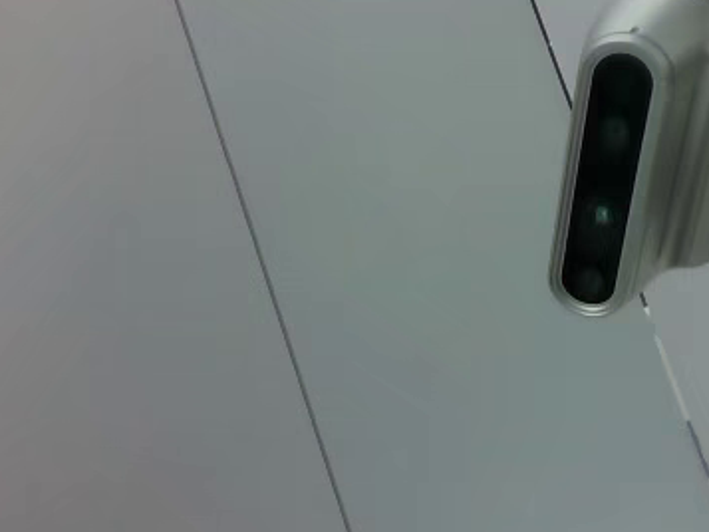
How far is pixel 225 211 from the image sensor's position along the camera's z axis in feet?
1.98

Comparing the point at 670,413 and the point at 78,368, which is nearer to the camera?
the point at 78,368

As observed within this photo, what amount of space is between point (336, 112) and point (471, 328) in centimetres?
15.0

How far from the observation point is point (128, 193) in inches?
22.03

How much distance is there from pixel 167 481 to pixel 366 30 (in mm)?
331

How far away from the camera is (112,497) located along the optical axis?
49.7 centimetres

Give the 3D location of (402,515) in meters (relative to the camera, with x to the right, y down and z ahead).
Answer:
(0.024, 0.128, 0.620)

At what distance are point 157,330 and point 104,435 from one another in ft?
0.20

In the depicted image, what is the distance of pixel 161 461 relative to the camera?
522mm

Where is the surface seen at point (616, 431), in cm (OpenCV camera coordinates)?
(17.1, 10.8, 79.6)

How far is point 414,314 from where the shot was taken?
681 millimetres

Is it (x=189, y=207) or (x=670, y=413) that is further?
(x=670, y=413)

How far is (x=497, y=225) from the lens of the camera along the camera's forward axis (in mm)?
770

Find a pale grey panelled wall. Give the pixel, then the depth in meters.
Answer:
[8,181], 0.515 meters

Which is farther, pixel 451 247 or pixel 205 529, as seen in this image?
pixel 451 247

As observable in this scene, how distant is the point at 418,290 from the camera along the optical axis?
0.69 metres

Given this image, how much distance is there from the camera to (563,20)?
87.2cm

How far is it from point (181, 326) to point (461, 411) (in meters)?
0.20
